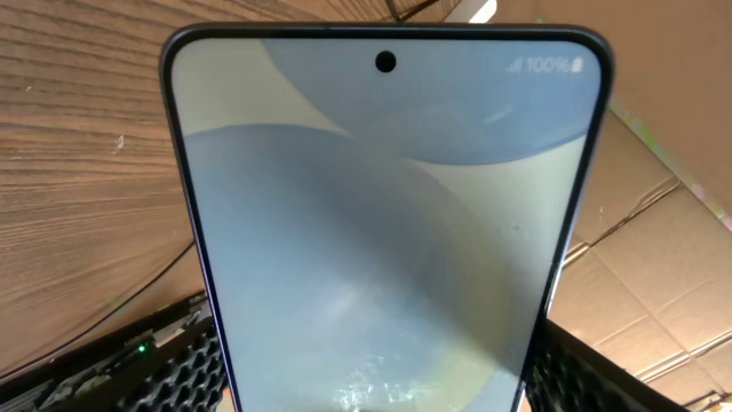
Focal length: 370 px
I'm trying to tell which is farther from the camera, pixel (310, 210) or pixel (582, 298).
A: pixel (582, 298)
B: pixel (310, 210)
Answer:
A
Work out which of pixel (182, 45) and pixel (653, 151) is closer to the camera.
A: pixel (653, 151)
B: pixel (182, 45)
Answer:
B
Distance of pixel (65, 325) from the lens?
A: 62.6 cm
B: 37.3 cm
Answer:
B
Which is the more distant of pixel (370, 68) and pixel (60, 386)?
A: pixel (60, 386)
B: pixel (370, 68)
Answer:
A
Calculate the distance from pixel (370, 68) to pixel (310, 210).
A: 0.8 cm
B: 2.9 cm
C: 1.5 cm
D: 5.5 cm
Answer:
B
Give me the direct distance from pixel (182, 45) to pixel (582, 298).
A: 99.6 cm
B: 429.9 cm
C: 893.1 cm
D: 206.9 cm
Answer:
A
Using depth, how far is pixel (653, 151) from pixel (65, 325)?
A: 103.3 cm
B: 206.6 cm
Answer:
A
